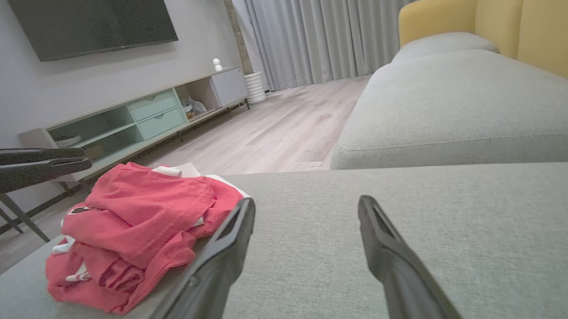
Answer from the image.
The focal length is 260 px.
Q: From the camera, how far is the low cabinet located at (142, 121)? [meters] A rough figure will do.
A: 2.06 m.
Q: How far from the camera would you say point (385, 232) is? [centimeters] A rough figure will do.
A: 8 cm.
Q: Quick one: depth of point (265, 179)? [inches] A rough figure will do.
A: 16 in.
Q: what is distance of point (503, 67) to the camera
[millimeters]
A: 694 mm.
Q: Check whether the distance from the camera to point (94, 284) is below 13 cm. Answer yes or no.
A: No.
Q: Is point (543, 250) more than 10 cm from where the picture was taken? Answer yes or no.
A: Yes.
